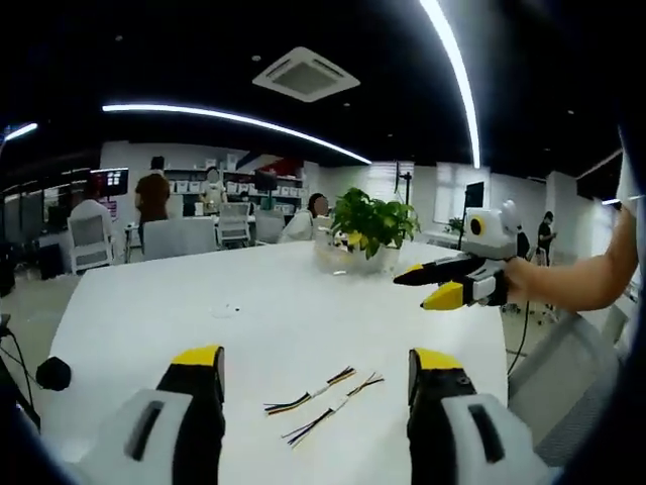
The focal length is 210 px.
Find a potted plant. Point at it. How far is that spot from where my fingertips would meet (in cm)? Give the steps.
Where the fingertips would meet: pixel (316, 333), depth ≈ 12.4 cm
Potted plant: pixel (375, 224), depth ≈ 78.4 cm
Ahead = object depth − fingertip depth = 78.4 − 12.4 = 66.0 cm
Right of the fingertips ≈ 21.2 cm
Down from the fingertips ≈ -14.9 cm
Total distance = √(ahead² + right² + down²) = √(66.0² + 21.2² + (-14.9)²) = 70.9 cm
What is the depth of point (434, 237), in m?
3.05
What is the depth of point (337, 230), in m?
0.92
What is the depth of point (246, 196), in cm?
538.7
